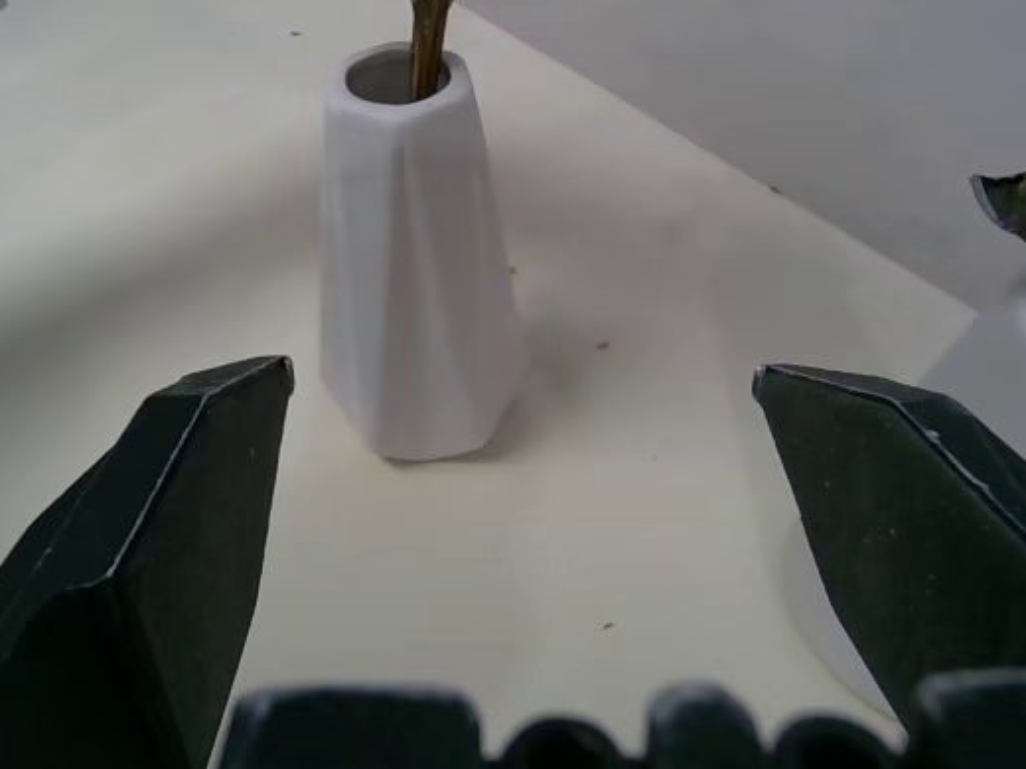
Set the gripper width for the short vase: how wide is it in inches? 2.3 in.
